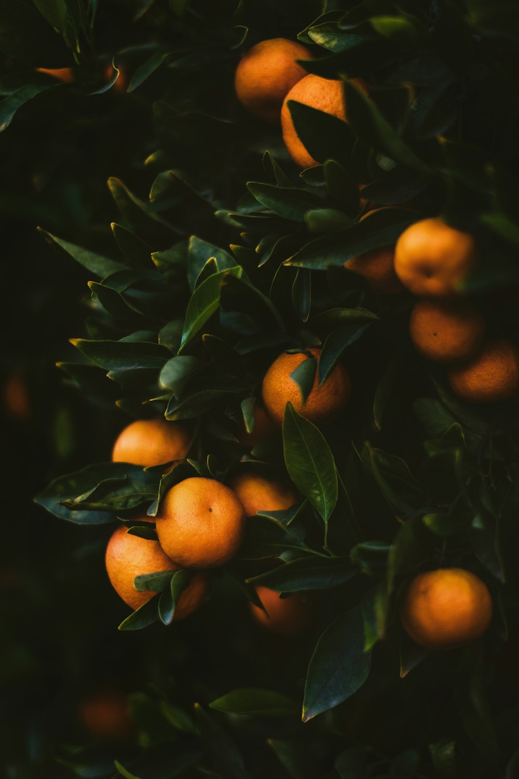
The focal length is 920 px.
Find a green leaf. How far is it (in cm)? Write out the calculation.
Pixel: (354, 239)
Edges: (285, 264), (416, 214)
Size in pixels = √((416 − 285)² + (264 − 214)²) = 140 px
True size ≈ 9.0 cm
Depth = focal length × true size / size in pixels = 920 × 9.0 / 140 = 59.1 cm
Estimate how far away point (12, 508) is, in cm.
86.8
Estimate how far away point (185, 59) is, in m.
0.699
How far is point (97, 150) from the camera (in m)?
0.800
